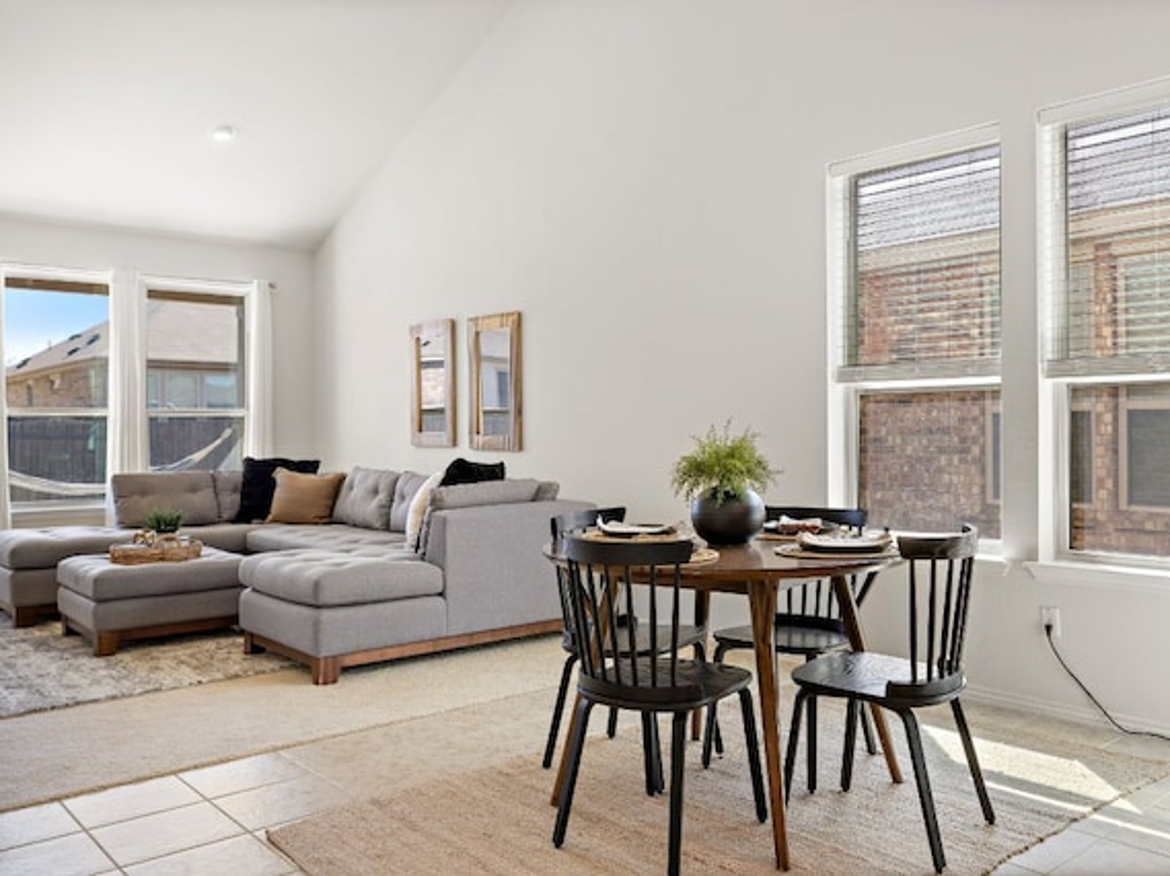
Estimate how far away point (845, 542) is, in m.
2.93
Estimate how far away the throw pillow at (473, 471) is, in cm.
549.6
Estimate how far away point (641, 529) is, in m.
3.09
